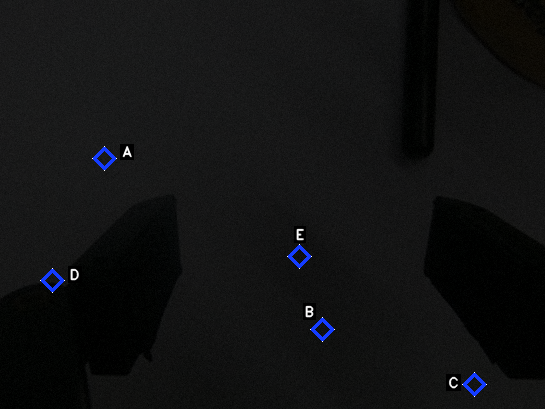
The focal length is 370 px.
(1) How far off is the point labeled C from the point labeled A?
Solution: 17.4 cm
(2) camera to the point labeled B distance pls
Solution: 14.8 cm
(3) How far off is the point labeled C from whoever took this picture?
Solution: 14.7 cm
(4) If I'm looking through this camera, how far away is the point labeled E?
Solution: 14.8 cm
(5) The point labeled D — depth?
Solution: 14.9 cm
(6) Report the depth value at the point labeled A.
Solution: 15.0 cm
